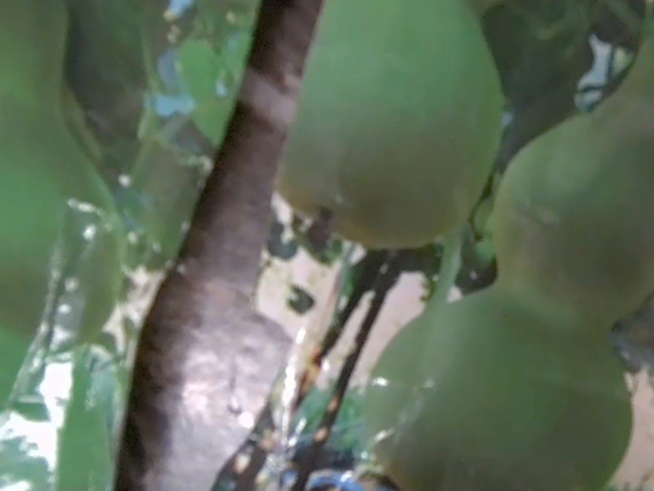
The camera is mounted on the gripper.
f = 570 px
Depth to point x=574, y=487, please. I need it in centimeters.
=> 7.9 cm.
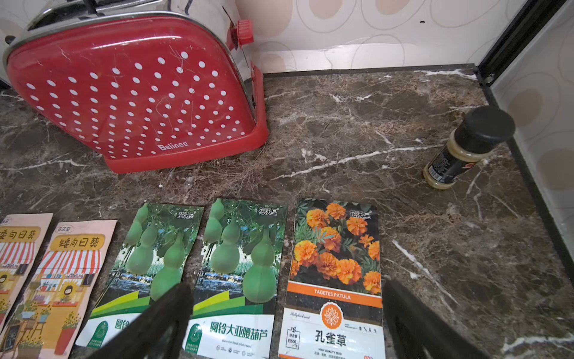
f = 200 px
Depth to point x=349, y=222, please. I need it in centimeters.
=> 27.0 cm.
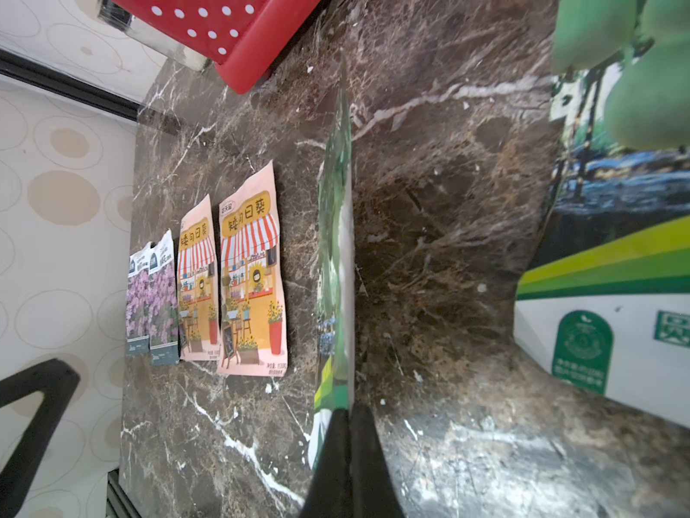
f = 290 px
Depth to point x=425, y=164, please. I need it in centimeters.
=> 16.2 cm.
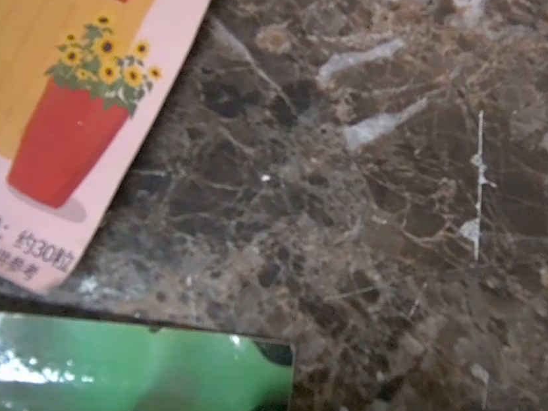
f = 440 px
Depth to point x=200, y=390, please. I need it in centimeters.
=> 10.4 cm.
